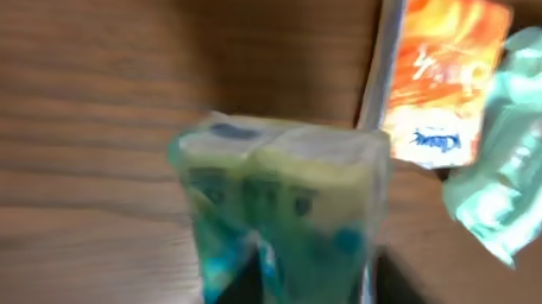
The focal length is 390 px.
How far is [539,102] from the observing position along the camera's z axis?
0.541 ft

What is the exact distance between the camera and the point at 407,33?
149 millimetres

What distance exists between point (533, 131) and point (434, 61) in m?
0.061

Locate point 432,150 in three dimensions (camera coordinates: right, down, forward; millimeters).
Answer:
(72, -1, 165)

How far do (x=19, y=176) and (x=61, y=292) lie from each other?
0.057m

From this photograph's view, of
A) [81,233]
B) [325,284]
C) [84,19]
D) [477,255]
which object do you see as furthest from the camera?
[477,255]

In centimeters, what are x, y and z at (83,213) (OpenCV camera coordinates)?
(-8.2, 2.7, 18.2)

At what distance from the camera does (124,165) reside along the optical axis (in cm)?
17.9

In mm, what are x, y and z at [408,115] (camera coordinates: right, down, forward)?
(58, -15, 158)

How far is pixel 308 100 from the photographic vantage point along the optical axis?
181mm

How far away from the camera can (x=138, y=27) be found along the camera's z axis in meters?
0.166

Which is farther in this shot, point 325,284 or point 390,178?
point 390,178

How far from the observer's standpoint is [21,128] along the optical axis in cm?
17.1

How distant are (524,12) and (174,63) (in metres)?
0.177

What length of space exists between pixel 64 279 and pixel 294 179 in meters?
0.149

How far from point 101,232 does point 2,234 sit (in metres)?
0.039

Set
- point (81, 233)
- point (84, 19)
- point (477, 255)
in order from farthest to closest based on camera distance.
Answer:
point (477, 255)
point (81, 233)
point (84, 19)

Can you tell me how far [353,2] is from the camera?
6.81 inches

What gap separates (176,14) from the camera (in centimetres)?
16.7

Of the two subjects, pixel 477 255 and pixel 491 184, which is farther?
pixel 477 255

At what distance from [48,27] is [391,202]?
0.573 ft

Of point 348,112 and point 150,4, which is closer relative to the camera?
point 150,4

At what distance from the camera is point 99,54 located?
0.549 ft
